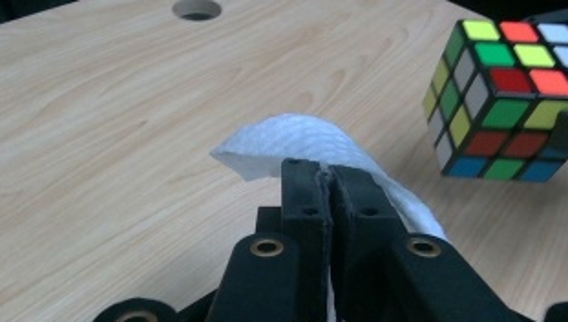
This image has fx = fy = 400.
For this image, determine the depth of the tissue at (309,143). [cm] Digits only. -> 10.6
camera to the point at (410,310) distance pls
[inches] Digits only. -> 2.4
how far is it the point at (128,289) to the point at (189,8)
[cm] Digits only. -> 31.7
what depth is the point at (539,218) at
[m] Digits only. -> 0.264
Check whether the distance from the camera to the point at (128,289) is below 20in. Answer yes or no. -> yes
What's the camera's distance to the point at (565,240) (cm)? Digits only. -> 25.4
